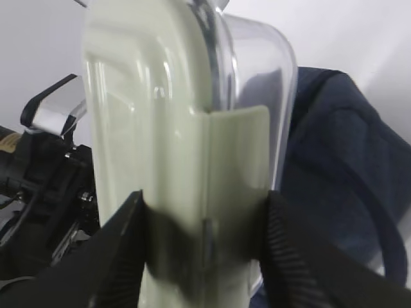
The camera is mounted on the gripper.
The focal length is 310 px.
how far away is the spot at pixel 66,124 from the spot at pixel 239,233
A. 103 mm
B. 57 mm
C. 187 mm
D. 32 mm
C
Can you tell if the spot at pixel 211,220 is closer to the camera than the spot at pixel 66,124?
A. No
B. Yes
B
Find the depth of the spot at pixel 239,233.
A. 171 mm
B. 92 mm
B
Where along the depth axis is the spot at pixel 251,249, counting from the camera?
A. 98 mm
B. 247 mm
C. 391 mm
D. 156 mm
A
What depth does the camera see the spot at pixel 127,297 at?
A. 39 mm
B. 79 mm
B
How far is the spot at pixel 211,127 away from the spot at pixel 251,249?
A. 198 mm
B. 21 mm
C. 94 mm
D. 45 mm
D
How much is the distance from the spot at pixel 127,297 to the spot at pixel 211,220?
A. 28 mm
B. 18 mm
C. 44 mm
D. 69 mm
A
What's the depth of the spot at pixel 93,275 in this frame?
A. 37 mm
B. 67 mm
B
